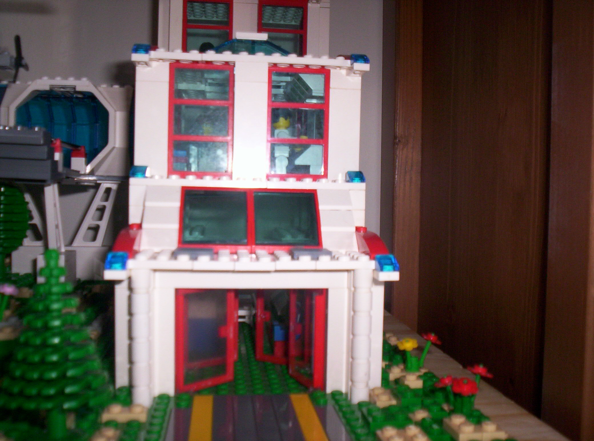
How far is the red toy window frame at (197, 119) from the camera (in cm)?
31.7
